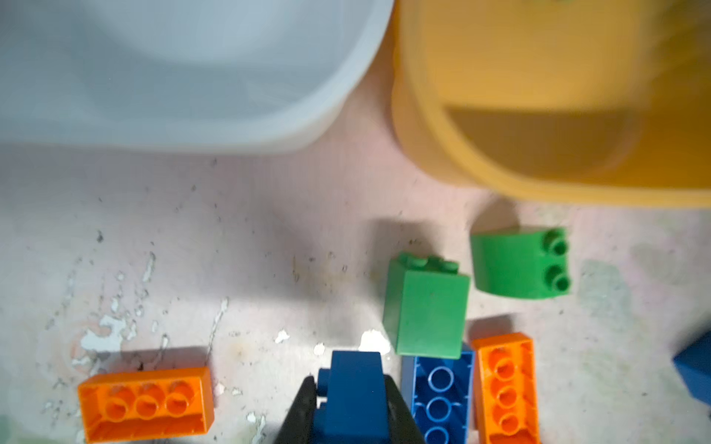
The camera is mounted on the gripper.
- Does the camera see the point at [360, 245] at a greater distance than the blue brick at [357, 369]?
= Yep
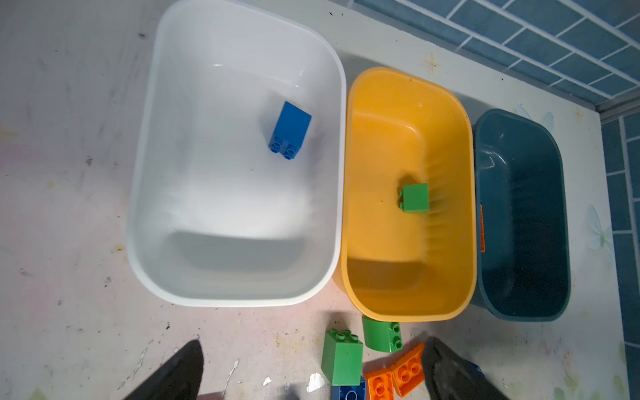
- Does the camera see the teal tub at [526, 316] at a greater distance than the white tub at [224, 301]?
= Yep
